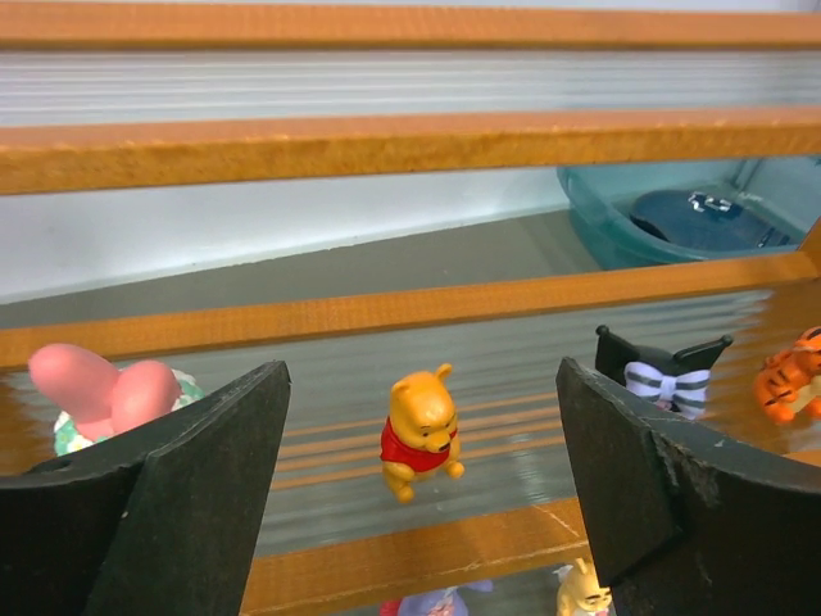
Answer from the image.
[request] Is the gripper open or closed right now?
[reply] The gripper is open, with its two fingers spread apart.
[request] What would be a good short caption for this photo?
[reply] Robot gripper facing toy figurines on a wooden rack
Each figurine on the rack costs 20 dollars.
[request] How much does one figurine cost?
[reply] 20 dollars
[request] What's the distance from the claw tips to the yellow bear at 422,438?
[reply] 3.6 cm
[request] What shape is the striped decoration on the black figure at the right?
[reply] A bow
